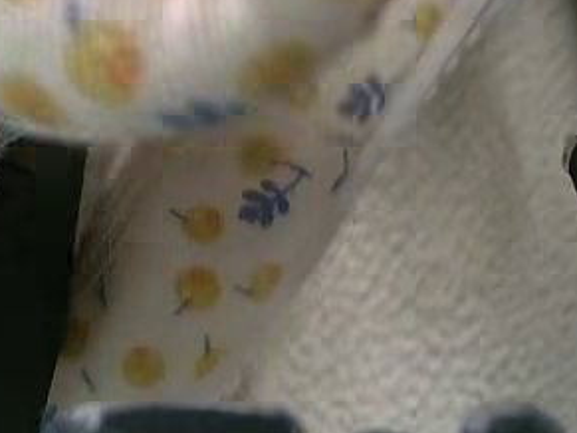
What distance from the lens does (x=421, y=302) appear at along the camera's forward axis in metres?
0.177

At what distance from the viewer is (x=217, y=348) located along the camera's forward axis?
0.102 m

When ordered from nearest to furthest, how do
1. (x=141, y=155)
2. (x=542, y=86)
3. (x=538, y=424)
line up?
(x=538, y=424) → (x=141, y=155) → (x=542, y=86)

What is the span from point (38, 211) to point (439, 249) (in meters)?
0.111

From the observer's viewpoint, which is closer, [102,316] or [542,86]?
[102,316]

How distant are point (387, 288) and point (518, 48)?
0.060 meters

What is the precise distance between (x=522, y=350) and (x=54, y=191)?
0.118m

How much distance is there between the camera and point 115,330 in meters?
0.096

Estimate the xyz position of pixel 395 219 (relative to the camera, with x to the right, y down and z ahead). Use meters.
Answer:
(0.024, 0.000, 0.177)

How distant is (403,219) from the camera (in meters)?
0.176

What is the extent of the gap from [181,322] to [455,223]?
0.298ft

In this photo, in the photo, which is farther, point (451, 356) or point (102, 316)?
point (451, 356)

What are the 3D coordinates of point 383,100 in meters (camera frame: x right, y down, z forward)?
(0.014, -0.017, 0.111)

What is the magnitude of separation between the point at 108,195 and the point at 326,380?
0.105 m

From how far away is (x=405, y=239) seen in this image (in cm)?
17.7

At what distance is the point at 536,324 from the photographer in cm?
17.1

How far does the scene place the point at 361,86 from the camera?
10.8 cm

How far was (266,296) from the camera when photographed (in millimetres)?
103

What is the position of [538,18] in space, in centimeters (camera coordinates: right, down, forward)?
(5.3, -4.2, 16.2)

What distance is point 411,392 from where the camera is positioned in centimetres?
18.0

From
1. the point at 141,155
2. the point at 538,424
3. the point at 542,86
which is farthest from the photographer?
the point at 542,86

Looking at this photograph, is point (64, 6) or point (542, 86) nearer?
point (64, 6)

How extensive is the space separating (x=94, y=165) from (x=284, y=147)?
0.91 inches
